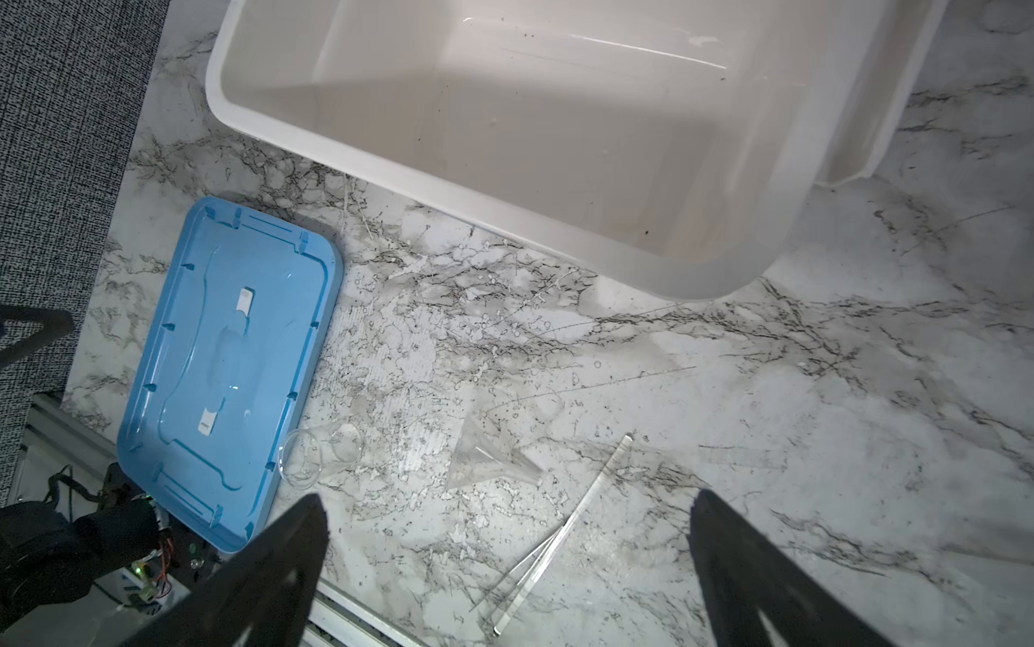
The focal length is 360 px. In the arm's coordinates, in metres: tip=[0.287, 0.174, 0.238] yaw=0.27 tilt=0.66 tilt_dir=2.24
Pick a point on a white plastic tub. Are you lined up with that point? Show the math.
White plastic tub: at (630, 133)
Spot straight below the gripper: (574, 409)
Gap right in the image ≈ 0.055 m
Gap up in the image ≈ 0.222 m
Image right, in the arm's axes = (cos(yaw), sin(yaw)) = (cos(0.27), sin(0.27)) = (0.964, 0.267)
Image up, in the arm's axes = (-sin(yaw), cos(yaw)) = (-0.267, 0.964)
Move = gap right × image right + gap up × image up = 0.055 × (0.964, 0.267) + 0.222 × (-0.267, 0.964) = (-0.006, 0.229) m
Goal = tip + move = (0.287, 0.174) + (-0.006, 0.229) = (0.281, 0.403) m
Distance to move = √((-0.006)² + 0.229²) = 0.229 m
Lined up (within 0.02 m)? 0.229 ≥ 0.02, so no
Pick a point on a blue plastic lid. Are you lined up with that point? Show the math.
Blue plastic lid: at (253, 281)
Spot straight below the gripper: (574, 409)
Gap right in the image ≈ -0.364 m
Gap up in the image ≈ 0.127 m
Image right, in the arm's axes = (cos(yaw), sin(yaw)) = (cos(0.27), sin(0.27)) = (0.964, 0.267)
Image up, in the arm's axes = (-sin(yaw), cos(yaw)) = (-0.267, 0.964)
Move = gap right × image right + gap up × image up = -0.364 × (0.964, 0.267) + 0.127 × (-0.267, 0.964) = (-0.385, 0.025) m
Goal = tip + move = (0.287, 0.174) + (-0.385, 0.025) = (-0.098, 0.199) m
Distance to move = √((-0.385)² + 0.025²) = 0.386 m
Lined up (within 0.02 m)? 0.386 ≥ 0.02, so no
